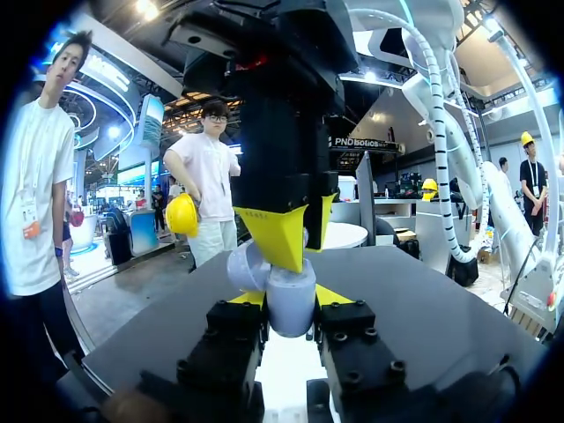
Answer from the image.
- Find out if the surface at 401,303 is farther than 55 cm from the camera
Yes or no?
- No.
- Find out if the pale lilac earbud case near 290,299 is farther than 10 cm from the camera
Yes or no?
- No.
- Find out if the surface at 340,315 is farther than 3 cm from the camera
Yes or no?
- Yes.
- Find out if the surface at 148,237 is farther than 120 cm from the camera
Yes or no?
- Yes.
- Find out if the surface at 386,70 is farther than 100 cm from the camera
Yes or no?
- Yes.
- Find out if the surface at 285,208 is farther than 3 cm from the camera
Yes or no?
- Yes.
